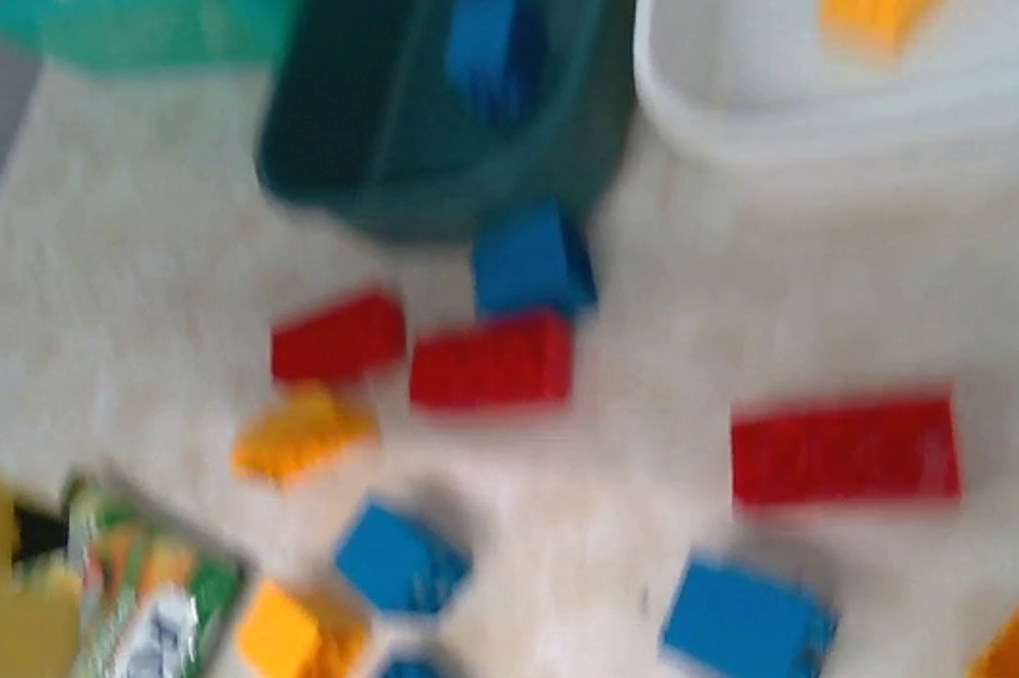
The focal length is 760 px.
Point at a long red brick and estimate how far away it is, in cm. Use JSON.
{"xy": [844, 453], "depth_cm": 22.7}
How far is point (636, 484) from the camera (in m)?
0.279
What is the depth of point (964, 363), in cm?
23.6
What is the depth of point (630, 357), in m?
0.294
